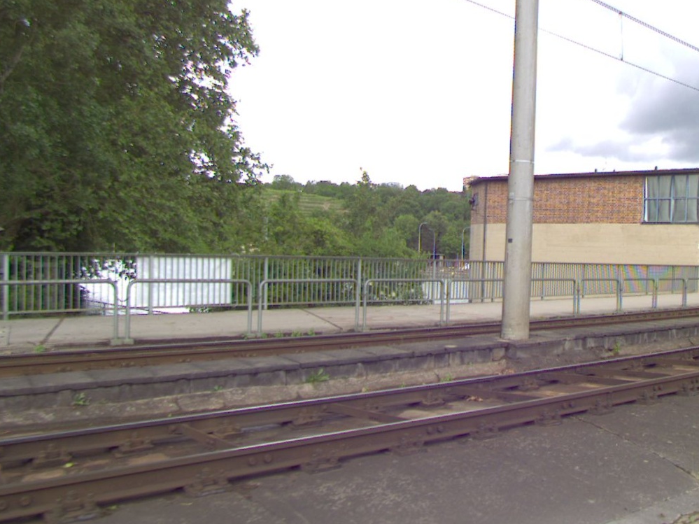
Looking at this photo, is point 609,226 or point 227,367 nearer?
point 227,367

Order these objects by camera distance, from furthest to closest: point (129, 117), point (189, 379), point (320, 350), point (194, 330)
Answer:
point (129, 117) → point (194, 330) → point (320, 350) → point (189, 379)

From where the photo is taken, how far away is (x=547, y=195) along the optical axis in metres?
35.5

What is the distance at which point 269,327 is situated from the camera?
1280cm

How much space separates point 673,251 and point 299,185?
781 inches

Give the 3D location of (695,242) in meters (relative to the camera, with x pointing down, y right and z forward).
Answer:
(-0.88, 16.13, 30.85)

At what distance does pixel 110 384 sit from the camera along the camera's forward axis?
6599mm

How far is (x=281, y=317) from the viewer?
1417cm

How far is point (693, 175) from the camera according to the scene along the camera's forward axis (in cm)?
3054

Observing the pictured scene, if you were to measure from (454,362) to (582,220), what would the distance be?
27.7 m

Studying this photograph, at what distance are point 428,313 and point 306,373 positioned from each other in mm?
8544

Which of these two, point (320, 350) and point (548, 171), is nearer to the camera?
point (320, 350)

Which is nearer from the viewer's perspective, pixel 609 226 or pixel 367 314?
pixel 367 314

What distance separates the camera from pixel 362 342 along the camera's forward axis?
978 centimetres

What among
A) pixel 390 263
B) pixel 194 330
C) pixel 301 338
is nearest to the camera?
pixel 301 338

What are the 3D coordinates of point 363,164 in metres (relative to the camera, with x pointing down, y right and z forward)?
(-2.71, 0.43, 20.03)

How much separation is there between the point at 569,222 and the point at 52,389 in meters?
31.6

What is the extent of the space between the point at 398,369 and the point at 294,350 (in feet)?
5.26

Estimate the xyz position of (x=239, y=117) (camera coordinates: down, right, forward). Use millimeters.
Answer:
(-7162, -5535, 36548)

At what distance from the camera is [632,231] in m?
32.4

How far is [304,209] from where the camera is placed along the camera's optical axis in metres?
19.6

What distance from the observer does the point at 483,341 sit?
9063mm

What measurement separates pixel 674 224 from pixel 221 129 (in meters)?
22.7
